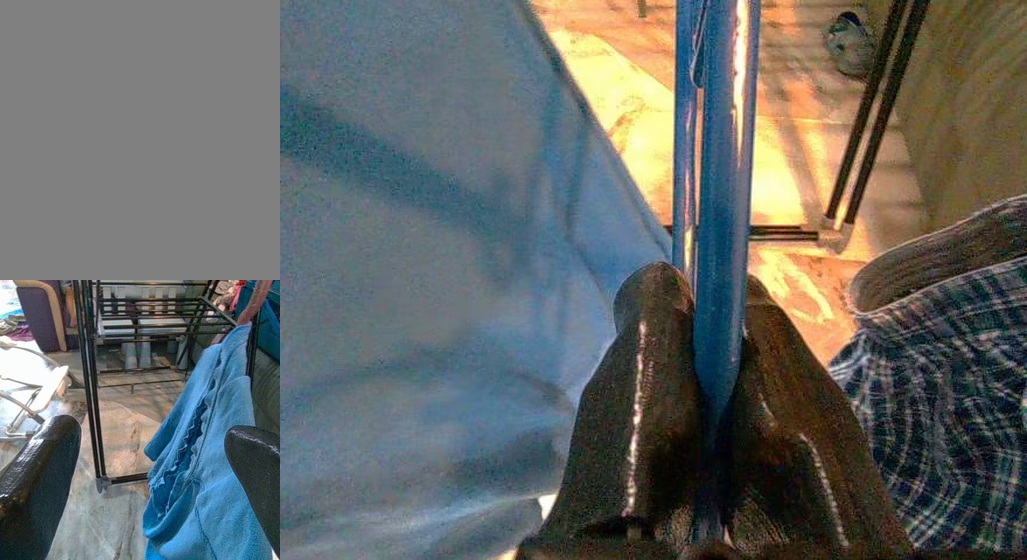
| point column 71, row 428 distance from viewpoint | 3 inches |
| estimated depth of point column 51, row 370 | 50 inches |
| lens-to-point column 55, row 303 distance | 47 inches |
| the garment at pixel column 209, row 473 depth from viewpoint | 7 inches |
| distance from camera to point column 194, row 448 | 8 inches |
